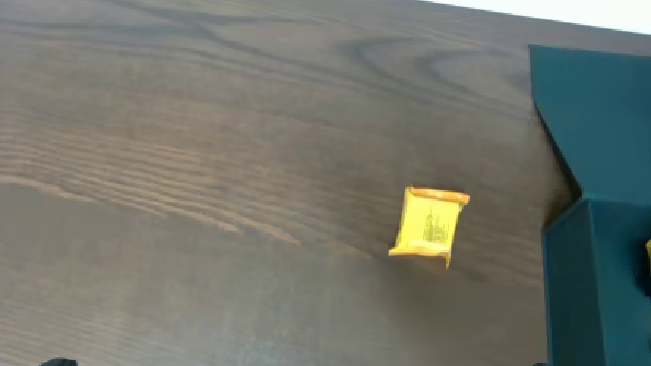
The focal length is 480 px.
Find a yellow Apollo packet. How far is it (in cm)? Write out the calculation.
Position in the image: (432, 205)
Edge pixels: (421, 256), (438, 191)
Apparent span = sqrt((438 - 421)^2 + (256 - 191)^2) = 67 px
Real span: about 6.7 cm
Depth = focal length * real span / apparent span = 480 * 6.7 / 67 = 48.0 cm
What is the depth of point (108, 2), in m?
0.608
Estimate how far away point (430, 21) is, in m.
0.583
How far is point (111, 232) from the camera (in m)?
0.481
